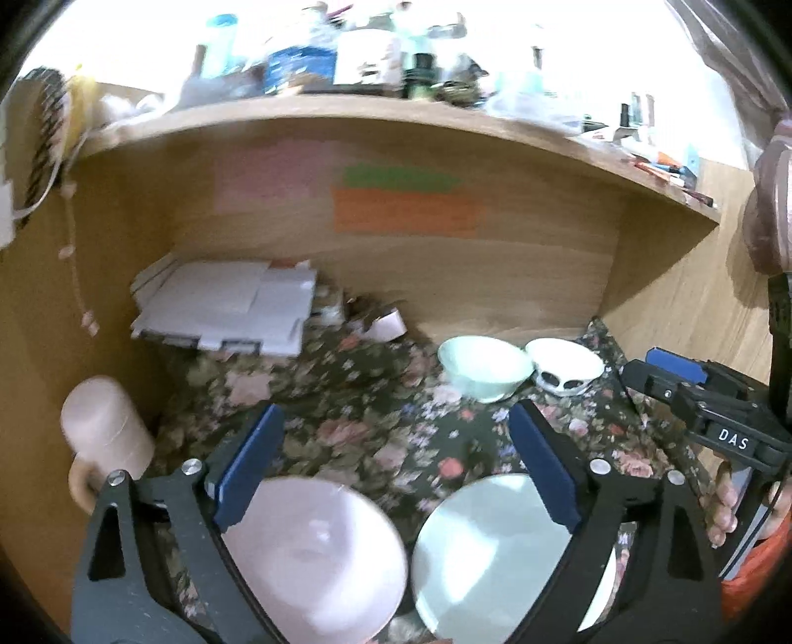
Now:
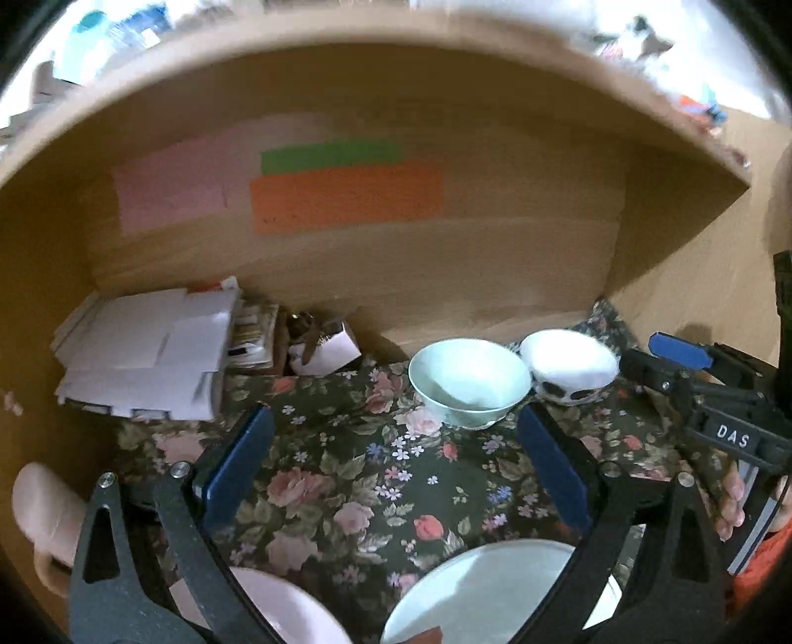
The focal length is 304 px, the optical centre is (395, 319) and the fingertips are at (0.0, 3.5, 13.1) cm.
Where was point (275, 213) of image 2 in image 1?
[350, 216]
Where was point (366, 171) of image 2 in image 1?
[423, 195]
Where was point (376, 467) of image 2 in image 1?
[409, 422]
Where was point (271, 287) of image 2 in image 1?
[337, 274]
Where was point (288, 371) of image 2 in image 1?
[352, 335]
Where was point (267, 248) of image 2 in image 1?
[340, 242]
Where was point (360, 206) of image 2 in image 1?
[416, 221]
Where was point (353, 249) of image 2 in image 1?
[407, 253]
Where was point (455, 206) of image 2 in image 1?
[487, 231]
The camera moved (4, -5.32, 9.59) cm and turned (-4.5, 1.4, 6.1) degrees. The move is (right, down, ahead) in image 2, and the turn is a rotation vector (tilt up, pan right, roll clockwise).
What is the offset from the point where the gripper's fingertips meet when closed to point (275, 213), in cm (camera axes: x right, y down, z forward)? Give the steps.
Match in image 1: (350, 216)
Lens distortion: too large to triangulate
Estimated depth ≈ 29.0 cm
Right of the camera ≈ -12.7 cm
Down from the camera ≈ -11.2 cm
From the fingertips = (right, down, depth) - fingertips = (-12.7, -11.2, 29.0) - (0.0, 3.5, 13.1) = (-12.7, -14.7, 15.9) cm
Between the fingers? no
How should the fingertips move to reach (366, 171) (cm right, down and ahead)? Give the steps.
Match in image 1: (423, 195)
Lens distortion: too large to triangulate
Estimated depth ≈ 28.7 cm
Right of the camera ≈ -3.1 cm
Down from the camera ≈ -15.3 cm
From the fingertips = (right, down, depth) - fingertips = (-3.1, -15.3, 28.7) - (0.0, 3.5, 13.1) = (-3.1, -18.8, 15.6) cm
Between the fingers? no
